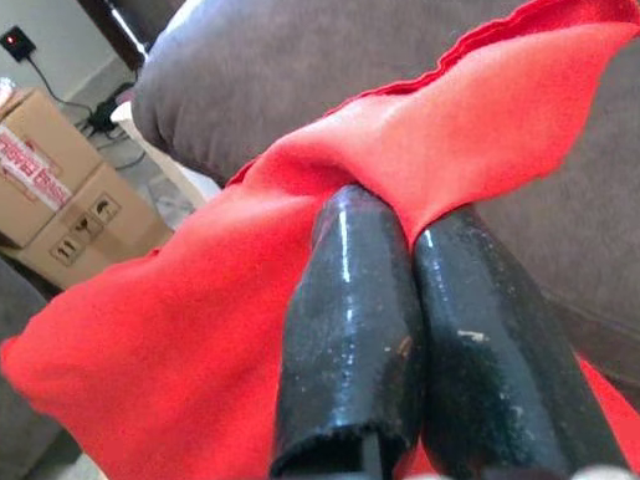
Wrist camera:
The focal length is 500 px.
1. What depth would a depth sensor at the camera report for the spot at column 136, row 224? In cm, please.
106.4
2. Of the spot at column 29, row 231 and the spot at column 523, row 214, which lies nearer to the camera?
spot at column 523, row 214
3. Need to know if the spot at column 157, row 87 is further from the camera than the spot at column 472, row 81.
Yes
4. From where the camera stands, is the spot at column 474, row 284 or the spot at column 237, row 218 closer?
spot at column 474, row 284
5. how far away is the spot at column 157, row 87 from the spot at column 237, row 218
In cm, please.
23.1
